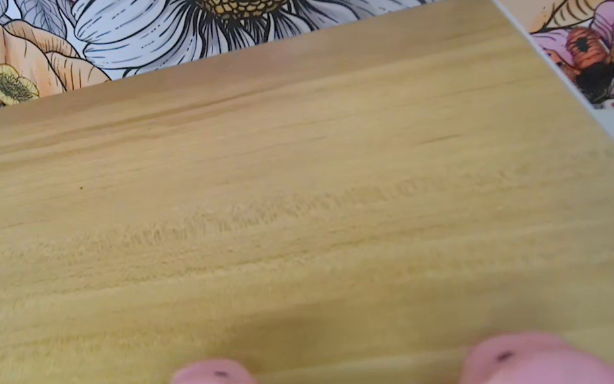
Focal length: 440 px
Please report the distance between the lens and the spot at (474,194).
About 14.2 cm
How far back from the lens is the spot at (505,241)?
About 13.2 cm
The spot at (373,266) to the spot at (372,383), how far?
About 3.0 cm
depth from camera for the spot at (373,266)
About 12.9 cm
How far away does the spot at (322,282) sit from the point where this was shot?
About 12.7 cm
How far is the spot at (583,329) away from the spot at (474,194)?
About 4.0 cm
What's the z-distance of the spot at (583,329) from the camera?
About 11.7 cm
